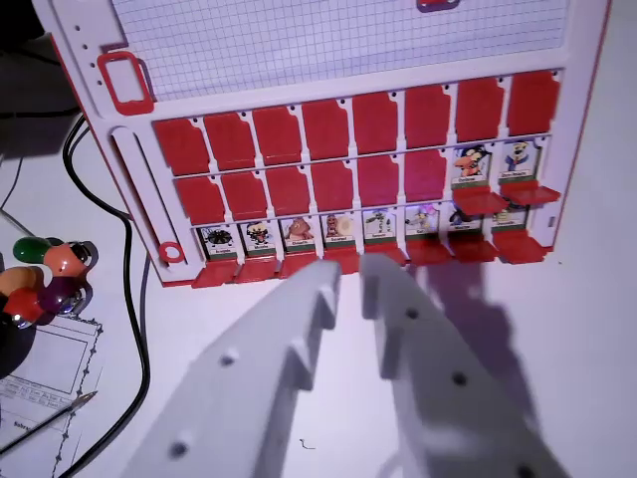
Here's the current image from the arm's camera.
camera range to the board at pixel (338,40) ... 7.6 inches
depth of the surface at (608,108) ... 11.4 inches
